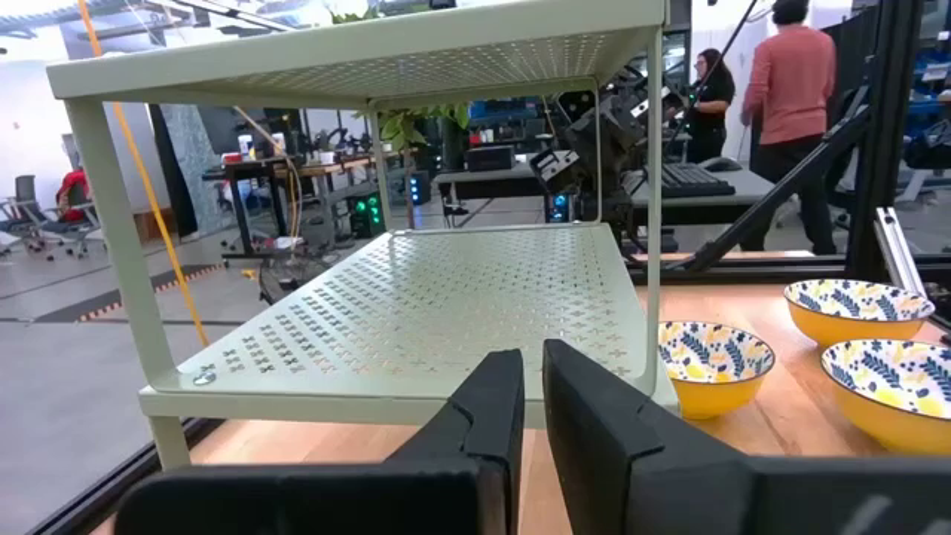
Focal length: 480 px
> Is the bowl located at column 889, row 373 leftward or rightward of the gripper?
From what I can see, right.
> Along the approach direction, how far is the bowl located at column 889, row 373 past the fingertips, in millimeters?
246 millimeters forward.
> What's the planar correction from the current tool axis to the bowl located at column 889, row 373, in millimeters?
Move the gripper 329 millimeters right and 158 millimeters down.
